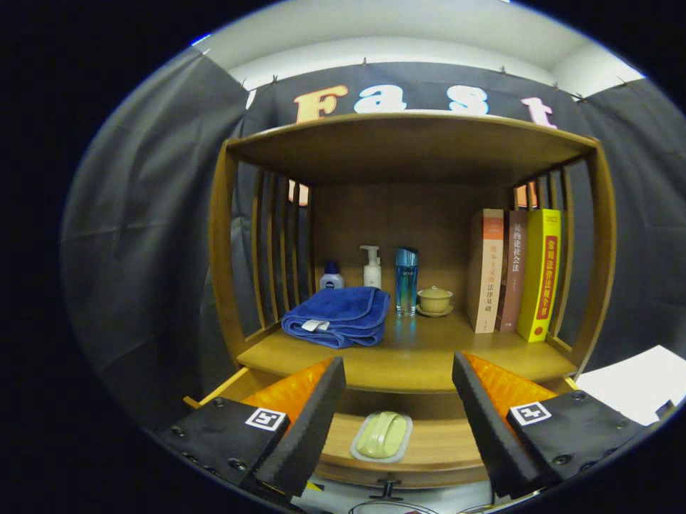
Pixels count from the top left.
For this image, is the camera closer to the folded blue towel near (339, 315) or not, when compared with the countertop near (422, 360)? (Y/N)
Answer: N
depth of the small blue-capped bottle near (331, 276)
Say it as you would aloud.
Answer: six hundred millimetres
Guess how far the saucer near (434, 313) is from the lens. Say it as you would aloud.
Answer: four hundred ninety millimetres
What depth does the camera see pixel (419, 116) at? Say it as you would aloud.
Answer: two hundred twenty-three millimetres
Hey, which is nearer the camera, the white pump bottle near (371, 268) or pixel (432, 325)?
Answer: pixel (432, 325)
